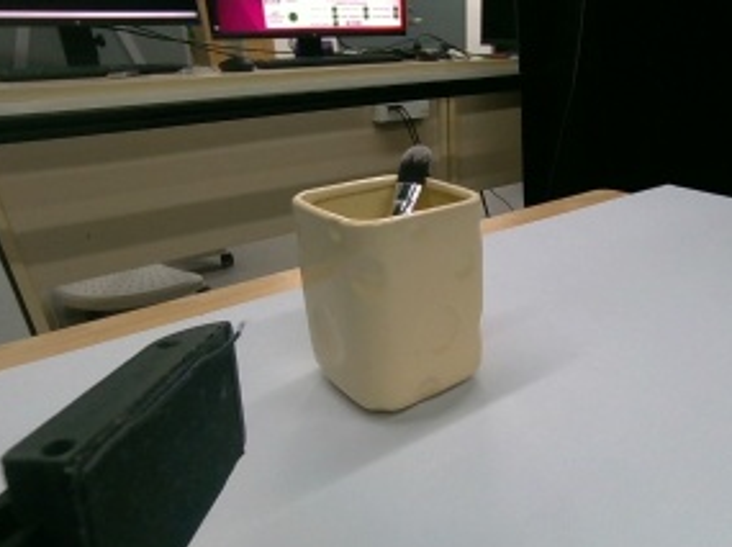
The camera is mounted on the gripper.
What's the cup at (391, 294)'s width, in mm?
It's about 98 mm across.
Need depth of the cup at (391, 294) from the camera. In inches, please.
10.4 in or so.
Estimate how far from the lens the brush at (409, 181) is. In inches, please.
Maybe 12.7 in.
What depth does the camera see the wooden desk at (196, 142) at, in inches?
I'd say 52.6 in.
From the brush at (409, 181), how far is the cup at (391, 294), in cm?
Straight line: 8.7 cm.
